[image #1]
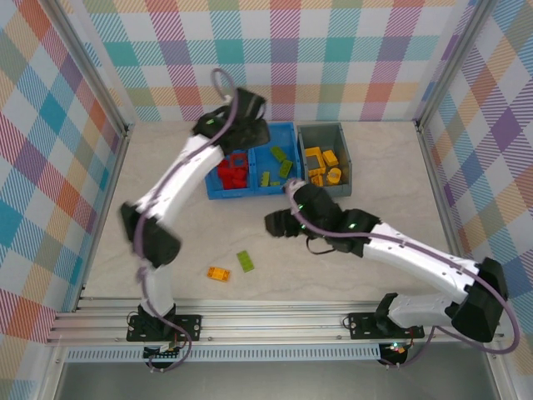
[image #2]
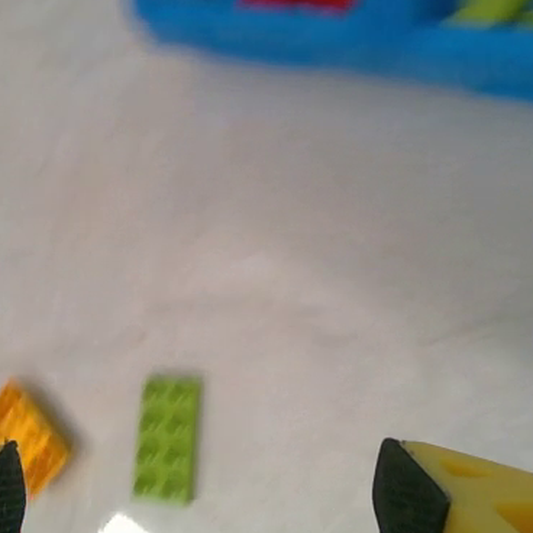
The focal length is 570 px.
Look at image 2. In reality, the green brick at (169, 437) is 1.3 inches wide.
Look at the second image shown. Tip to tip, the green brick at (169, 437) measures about 2.6 inches.
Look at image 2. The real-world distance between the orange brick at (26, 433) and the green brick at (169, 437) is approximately 3.4 inches.
